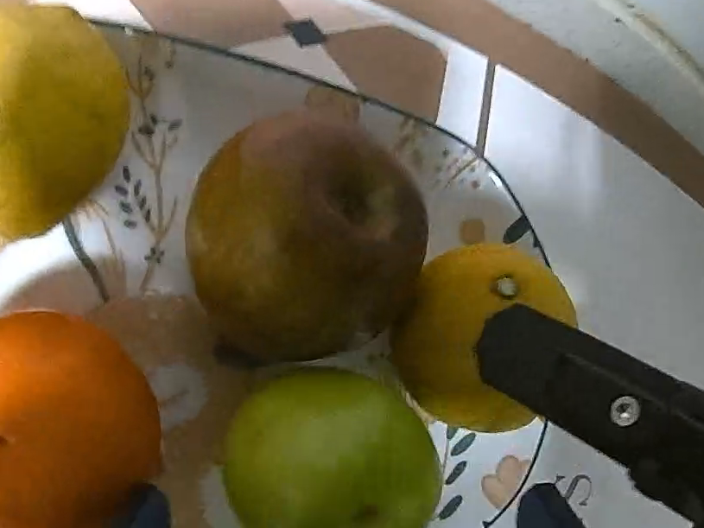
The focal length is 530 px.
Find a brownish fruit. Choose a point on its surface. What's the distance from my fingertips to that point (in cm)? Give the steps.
Where the fingertips would meet: at (339, 482), depth ~ 13.1 cm
Brownish fruit: at (305, 219), depth ~ 11.0 cm
Ahead = object depth - fingertip depth = 11.0 - 13.1 = -2.1 cm
Right of the fingertips ~ -0.7 cm
Down from the fingertips ~ -6.1 cm
Distance = sqrt(ahead**2 + right**2 + down**2) = sqrt((-2.1)**2 + (-0.7)**2 + (-6.1)**2) = 6.5 cm
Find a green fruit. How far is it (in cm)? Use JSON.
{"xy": [329, 473], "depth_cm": 12.5}
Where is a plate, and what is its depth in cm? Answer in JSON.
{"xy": [113, 266], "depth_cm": 14.7}
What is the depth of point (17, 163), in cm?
9.4
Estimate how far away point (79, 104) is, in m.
0.098
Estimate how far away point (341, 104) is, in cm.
15.3
